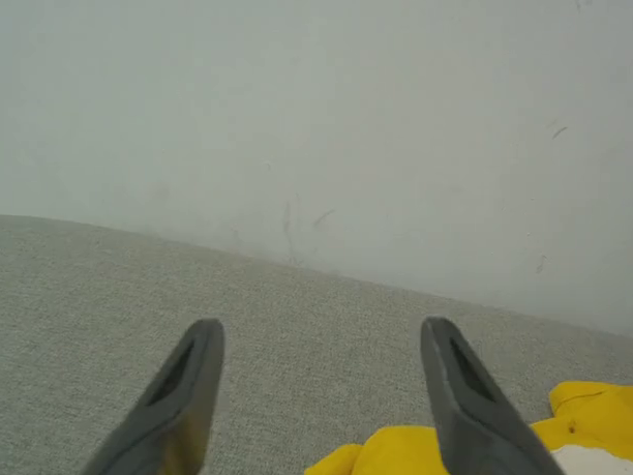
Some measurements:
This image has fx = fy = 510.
The distance of the spot at (x=247, y=79) from the pale wall at (x=343, y=57) is about nine centimetres.
The spot at (x=174, y=395) and the spot at (x=272, y=181) sit about forty-six centimetres from each other.
The camera depth at the pale wall at (x=343, y=57) is forty-six centimetres.
The image puts the spot at (x=272, y=181) at a depth of fifty-three centimetres.
Depth-wise, of the spot at (x=61, y=104) and the spot at (x=534, y=155), the nearer is the spot at (x=534, y=155).
In this image, the depth of the spot at (x=510, y=467) is roughly seven centimetres.
The spot at (x=247, y=79) lies at roughly forty-nine centimetres from the camera.
